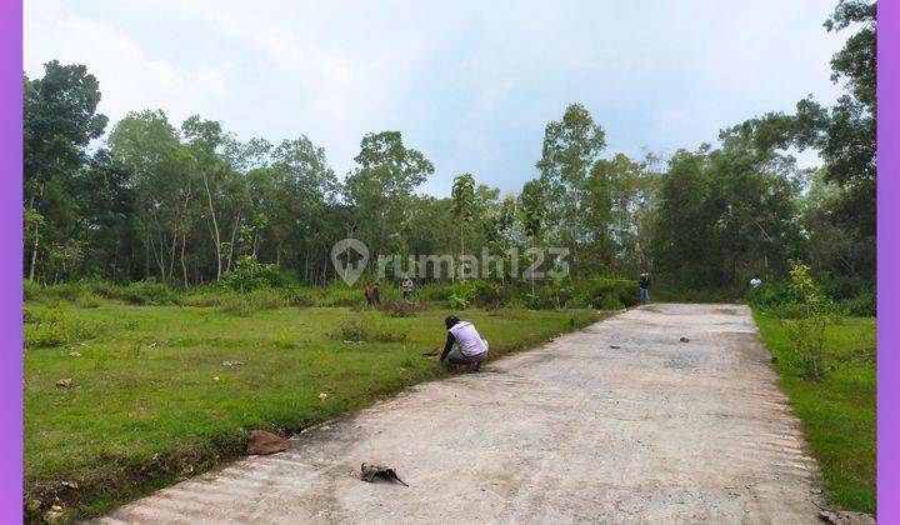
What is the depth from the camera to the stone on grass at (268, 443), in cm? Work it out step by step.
Edges: (246, 443), (290, 443)
True span parallel to the image plane ≈ 36.9 cm
Span in the image = 290 − 246 = 44 px
Focal length ≈ 590 px
Distance from the camera = focal length × true span ÷ span in the image = 590 × 36.9 ÷ 44 = 494.8 cm
